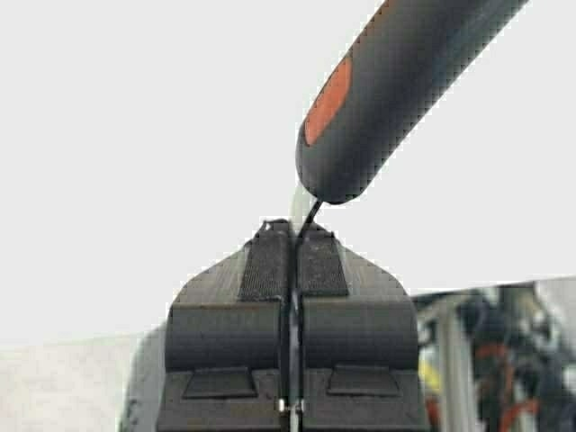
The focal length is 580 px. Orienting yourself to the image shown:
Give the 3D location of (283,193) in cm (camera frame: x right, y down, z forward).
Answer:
(-1.8, -0.5, 36.7)

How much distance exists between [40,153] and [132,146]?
2.60 inches

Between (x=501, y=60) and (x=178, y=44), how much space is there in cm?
18.0

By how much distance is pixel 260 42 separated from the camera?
0.32 m

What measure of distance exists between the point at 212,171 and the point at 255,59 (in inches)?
3.09

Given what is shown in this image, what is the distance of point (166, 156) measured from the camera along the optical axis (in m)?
0.37

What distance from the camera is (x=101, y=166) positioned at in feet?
1.24

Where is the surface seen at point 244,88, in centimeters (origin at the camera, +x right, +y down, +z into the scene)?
(-3.9, -6.6, 33.7)

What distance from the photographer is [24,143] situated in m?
0.38

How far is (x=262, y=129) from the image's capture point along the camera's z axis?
0.35 meters

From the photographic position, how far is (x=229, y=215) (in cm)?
37.9

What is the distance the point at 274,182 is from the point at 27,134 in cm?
16.3

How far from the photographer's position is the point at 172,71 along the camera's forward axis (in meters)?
0.34

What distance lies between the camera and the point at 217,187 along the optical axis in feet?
1.22

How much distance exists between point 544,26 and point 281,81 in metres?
0.14

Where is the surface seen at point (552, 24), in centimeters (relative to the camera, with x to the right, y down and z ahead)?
(12.5, -9.2, 29.8)

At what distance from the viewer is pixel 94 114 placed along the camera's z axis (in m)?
0.36

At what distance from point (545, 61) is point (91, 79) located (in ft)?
0.86
